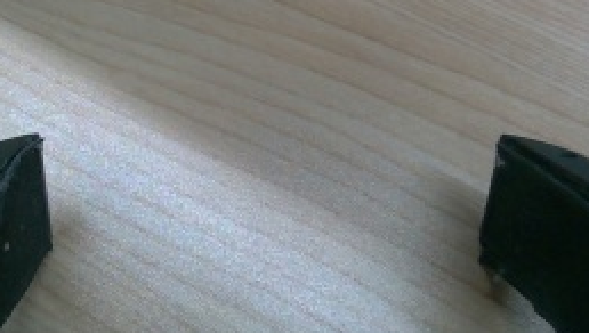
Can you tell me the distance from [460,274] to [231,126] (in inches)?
2.14

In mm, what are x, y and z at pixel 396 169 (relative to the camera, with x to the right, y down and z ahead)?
(21, 0, 110)

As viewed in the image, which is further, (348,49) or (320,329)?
(348,49)

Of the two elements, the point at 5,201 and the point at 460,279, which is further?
the point at 460,279

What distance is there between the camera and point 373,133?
0.113 meters

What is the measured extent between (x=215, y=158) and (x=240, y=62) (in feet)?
0.084

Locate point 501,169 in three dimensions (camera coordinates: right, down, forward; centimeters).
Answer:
(3.3, 0.0, 8.6)

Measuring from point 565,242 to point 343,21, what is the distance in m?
0.072

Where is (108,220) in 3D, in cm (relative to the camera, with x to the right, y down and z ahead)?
(-3.8, 1.1, 9.7)

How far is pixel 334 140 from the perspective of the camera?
0.364 ft

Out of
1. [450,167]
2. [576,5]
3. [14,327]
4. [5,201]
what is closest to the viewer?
[5,201]

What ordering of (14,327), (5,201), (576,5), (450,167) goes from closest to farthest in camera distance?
(5,201) < (14,327) < (450,167) < (576,5)

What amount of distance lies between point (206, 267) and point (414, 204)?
0.044 meters

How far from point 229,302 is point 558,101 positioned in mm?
87

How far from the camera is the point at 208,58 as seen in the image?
0.115m

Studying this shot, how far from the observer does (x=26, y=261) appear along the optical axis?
0.074 metres

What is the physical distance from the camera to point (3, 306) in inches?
2.69

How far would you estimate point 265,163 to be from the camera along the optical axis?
107mm

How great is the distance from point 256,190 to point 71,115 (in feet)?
0.147

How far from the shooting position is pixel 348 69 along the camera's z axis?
0.119 metres

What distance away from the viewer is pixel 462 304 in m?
0.100

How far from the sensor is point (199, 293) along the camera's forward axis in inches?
3.72

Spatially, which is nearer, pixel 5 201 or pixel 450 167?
pixel 5 201
